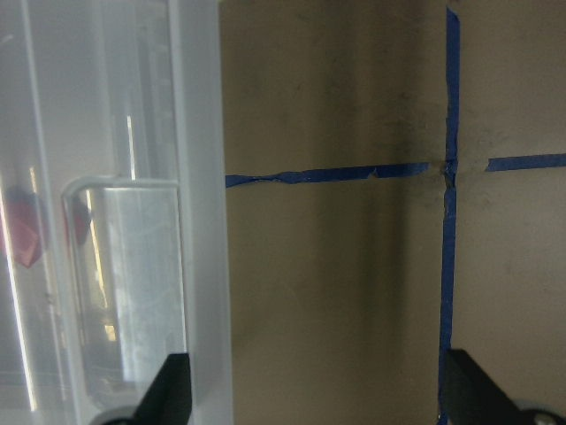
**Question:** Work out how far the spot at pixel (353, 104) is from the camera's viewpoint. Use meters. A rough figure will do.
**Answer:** I'd say 0.31 m.

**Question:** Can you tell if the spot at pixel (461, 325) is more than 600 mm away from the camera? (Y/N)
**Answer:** N

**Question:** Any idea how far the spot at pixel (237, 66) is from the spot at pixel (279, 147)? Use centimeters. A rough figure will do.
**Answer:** That's roughly 7 cm.

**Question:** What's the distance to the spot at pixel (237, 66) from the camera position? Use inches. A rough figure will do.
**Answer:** 12 in, roughly.

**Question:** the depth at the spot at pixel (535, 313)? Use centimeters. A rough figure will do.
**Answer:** Close to 35 cm.

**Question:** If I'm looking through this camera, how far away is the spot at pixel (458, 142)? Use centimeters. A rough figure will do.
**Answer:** Approximately 31 cm.

